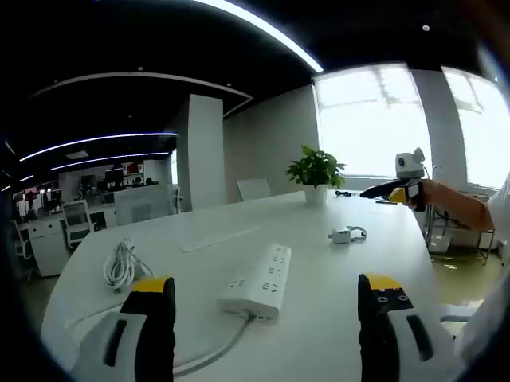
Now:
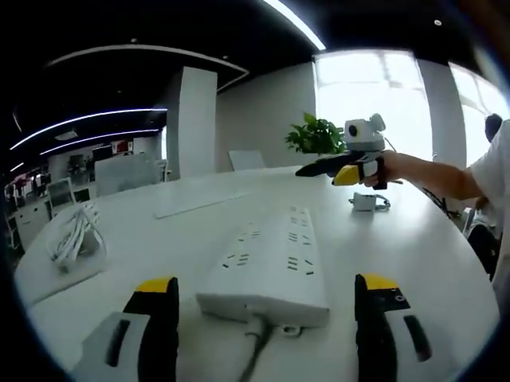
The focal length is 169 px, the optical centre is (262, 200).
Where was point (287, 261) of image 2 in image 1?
[263, 285]
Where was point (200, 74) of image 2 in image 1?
[206, 101]
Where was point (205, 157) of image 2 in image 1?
[214, 183]
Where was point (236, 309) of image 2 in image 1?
[236, 306]
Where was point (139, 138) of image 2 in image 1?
[149, 161]
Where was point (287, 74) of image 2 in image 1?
[289, 99]
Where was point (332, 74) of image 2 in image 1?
[332, 96]
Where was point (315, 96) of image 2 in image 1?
[317, 121]
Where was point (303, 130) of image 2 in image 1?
[302, 162]
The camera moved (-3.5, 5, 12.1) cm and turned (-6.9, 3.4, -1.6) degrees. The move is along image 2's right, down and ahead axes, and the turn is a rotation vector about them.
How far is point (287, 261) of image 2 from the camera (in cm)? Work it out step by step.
Same point in image 1: (263, 285)
Lens distortion: too large to triangulate
Estimated depth ≈ 12.3 cm
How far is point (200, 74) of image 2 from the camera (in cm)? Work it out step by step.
Same point in image 1: (206, 101)
Lens distortion: too large to triangulate
Estimated depth ≈ 215.0 cm
